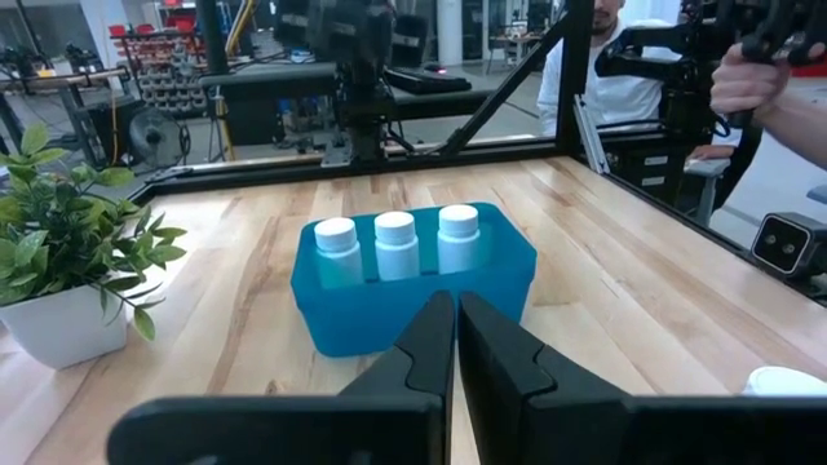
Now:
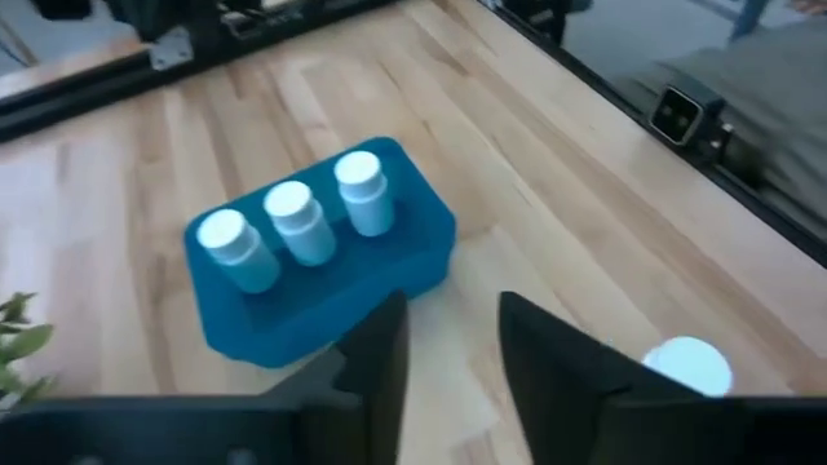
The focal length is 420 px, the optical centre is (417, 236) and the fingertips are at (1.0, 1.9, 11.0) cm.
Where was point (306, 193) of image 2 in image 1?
[412, 219]
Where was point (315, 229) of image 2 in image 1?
[408, 252]
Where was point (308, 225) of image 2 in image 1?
[403, 246]
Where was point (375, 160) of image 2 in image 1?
[476, 211]
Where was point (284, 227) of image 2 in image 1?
[383, 242]
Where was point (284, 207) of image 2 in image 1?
[392, 222]
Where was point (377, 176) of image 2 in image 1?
[474, 222]
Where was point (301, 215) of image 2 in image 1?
[403, 231]
